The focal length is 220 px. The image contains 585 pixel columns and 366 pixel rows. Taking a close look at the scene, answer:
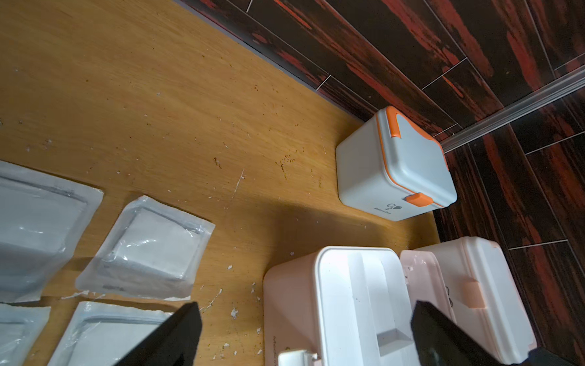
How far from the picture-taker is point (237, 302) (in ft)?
0.952

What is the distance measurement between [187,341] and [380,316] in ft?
0.886

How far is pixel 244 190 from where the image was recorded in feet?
1.159

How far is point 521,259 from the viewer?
0.538 meters

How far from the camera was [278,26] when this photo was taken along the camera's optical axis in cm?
46.6

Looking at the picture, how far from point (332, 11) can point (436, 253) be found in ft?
1.732

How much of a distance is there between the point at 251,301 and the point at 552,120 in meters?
0.843

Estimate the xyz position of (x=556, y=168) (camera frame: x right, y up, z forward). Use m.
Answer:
(0.665, 0.036, 0.529)

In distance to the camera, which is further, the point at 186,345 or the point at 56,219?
the point at 56,219

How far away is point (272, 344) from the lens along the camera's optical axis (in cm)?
26.9

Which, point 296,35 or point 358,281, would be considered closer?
point 358,281

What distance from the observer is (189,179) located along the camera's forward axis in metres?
0.312

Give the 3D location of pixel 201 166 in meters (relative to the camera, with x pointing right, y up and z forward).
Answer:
(-0.130, 0.022, 0.329)

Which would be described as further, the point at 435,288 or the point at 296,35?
the point at 296,35

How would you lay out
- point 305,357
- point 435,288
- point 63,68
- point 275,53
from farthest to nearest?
1. point 275,53
2. point 435,288
3. point 63,68
4. point 305,357

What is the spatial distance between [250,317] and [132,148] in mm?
251

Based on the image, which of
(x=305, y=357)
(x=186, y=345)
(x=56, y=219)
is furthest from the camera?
(x=56, y=219)

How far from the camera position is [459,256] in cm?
44.7

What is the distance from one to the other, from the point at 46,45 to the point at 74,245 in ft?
0.740

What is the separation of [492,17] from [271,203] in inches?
21.54

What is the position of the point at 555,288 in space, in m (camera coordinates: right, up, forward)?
(0.607, -0.228, 0.479)

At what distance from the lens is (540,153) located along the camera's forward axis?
561 millimetres

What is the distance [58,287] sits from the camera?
21.1 cm
